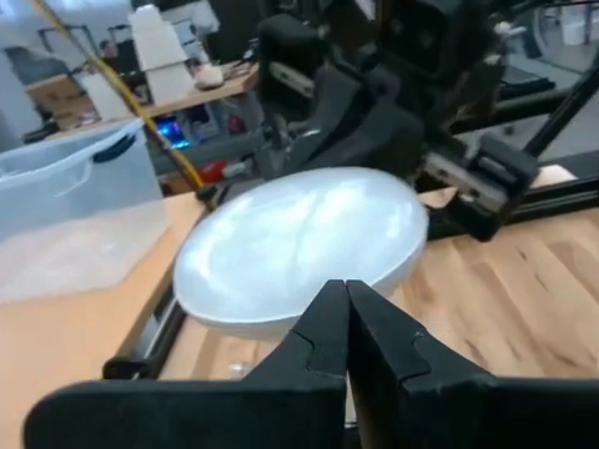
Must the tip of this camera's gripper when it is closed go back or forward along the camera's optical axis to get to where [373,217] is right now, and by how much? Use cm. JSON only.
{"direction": "forward", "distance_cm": 3.2}

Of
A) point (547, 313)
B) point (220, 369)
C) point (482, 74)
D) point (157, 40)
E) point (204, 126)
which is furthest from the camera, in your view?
point (204, 126)

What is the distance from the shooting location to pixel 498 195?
205 mm

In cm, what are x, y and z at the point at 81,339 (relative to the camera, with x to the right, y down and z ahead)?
(-36.4, 19.4, 68.5)

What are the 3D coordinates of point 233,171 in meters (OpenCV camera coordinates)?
(-0.417, -0.340, 2.619)

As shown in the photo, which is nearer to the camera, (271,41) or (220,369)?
(271,41)

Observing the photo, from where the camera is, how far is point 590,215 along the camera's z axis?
623mm

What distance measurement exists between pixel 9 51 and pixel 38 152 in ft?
16.205

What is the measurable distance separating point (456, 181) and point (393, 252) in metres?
0.109

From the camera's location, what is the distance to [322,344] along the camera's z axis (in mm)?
68

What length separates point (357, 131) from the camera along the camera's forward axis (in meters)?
0.215

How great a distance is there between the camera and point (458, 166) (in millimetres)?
213

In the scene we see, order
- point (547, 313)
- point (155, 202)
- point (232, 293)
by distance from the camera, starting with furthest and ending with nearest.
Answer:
point (155, 202) > point (547, 313) > point (232, 293)

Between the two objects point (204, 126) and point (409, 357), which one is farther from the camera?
point (204, 126)

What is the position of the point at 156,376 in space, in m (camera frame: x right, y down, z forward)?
(-0.200, 0.213, 0.570)

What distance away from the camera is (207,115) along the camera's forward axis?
315.6 cm

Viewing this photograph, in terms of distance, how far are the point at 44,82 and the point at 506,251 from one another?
2608 millimetres

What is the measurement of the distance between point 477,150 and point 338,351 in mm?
175

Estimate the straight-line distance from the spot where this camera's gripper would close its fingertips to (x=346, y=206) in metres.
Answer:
0.048

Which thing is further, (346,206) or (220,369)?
(220,369)

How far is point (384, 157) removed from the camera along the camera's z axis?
211 millimetres

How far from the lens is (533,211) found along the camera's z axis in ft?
2.126

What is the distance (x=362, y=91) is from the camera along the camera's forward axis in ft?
0.711

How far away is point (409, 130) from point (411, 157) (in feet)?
0.052

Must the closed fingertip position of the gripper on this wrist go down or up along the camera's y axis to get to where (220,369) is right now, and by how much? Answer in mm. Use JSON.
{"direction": "down", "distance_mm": 178}

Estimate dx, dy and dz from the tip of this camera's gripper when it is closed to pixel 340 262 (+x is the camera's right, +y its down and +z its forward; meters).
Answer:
(-0.001, -0.008, 0.018)

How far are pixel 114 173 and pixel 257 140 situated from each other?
1.643 meters
